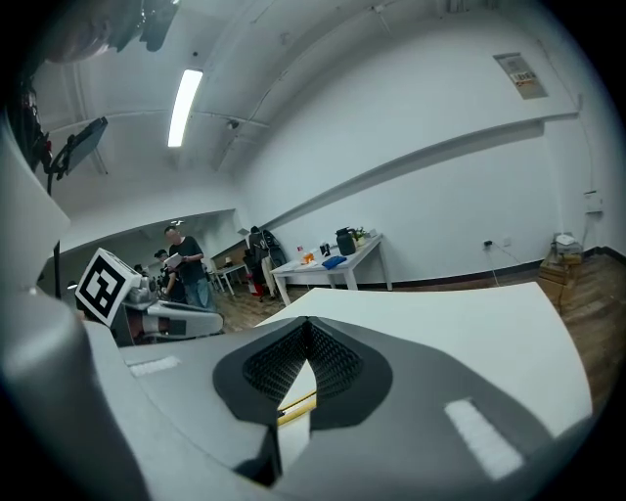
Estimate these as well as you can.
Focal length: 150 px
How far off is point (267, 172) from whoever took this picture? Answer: Maybe 237.9 cm.
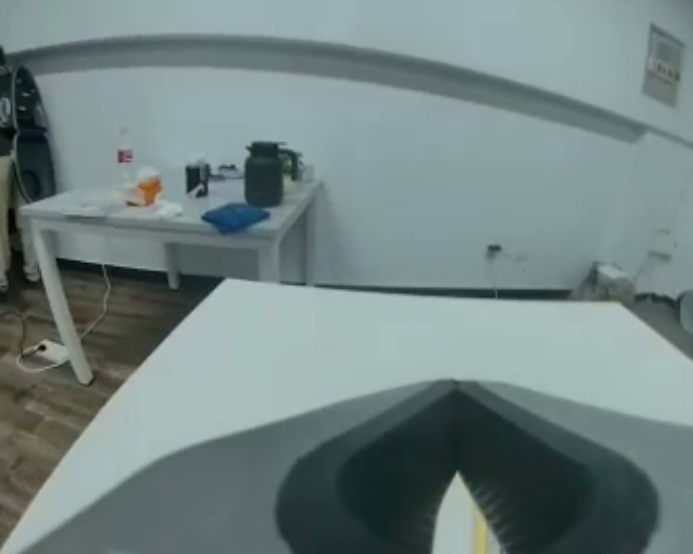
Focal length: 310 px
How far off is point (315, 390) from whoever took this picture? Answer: Maybe 36.9 cm.
